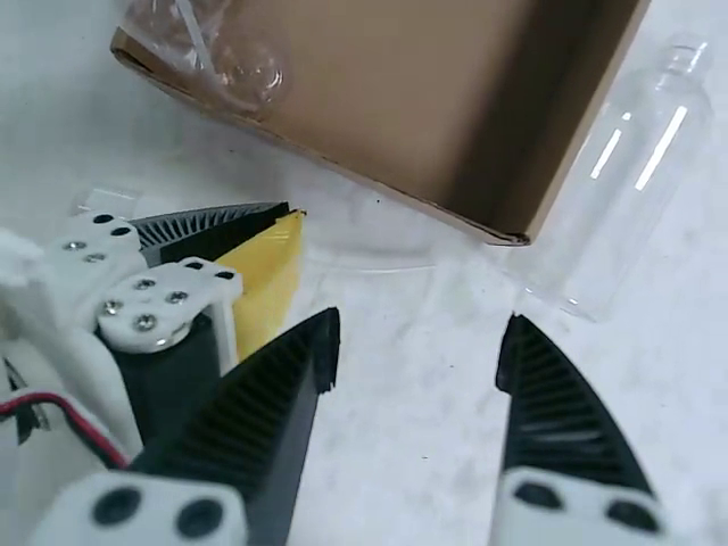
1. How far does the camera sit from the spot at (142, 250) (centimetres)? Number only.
15.3
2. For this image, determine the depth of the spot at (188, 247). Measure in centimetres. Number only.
16.4
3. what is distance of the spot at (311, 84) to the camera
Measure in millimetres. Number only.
232
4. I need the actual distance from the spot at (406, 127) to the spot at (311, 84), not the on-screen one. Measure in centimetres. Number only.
4.7
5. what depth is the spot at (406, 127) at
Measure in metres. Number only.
0.233
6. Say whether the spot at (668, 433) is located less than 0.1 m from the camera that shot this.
no
